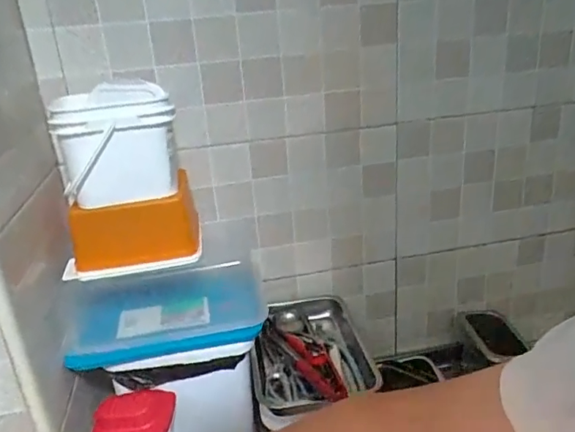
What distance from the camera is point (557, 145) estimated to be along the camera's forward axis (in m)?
1.023

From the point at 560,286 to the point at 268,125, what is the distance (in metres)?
0.747

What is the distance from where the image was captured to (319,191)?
103.1 centimetres

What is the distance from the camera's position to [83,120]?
2.248ft

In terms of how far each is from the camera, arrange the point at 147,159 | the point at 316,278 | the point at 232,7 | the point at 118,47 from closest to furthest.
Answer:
the point at 147,159, the point at 118,47, the point at 232,7, the point at 316,278

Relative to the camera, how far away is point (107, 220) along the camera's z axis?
744 mm

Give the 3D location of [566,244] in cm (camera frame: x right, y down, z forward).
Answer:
(60.4, 6.1, 108.5)

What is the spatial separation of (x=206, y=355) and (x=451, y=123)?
625mm

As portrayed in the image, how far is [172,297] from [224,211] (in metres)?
0.201

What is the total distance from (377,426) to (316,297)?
72.0cm

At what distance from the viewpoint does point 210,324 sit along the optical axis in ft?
2.673

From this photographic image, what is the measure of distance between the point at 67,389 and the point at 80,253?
0.211 m

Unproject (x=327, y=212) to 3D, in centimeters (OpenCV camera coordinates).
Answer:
(8.3, -0.7, 104.5)

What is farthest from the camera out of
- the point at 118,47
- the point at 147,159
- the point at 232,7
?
the point at 232,7

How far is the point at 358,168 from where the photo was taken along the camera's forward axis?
104.3cm

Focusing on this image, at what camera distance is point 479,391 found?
0.338 metres

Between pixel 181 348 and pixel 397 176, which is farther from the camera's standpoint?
pixel 397 176

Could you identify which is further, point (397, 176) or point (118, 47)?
point (397, 176)

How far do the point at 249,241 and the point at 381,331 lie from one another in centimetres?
37.7

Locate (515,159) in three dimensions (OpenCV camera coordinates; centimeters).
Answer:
(46.8, -11.6, 103.0)

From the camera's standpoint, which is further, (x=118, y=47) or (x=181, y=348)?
(x=118, y=47)

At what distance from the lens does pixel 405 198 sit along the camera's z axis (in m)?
1.031

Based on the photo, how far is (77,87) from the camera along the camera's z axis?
0.842 meters
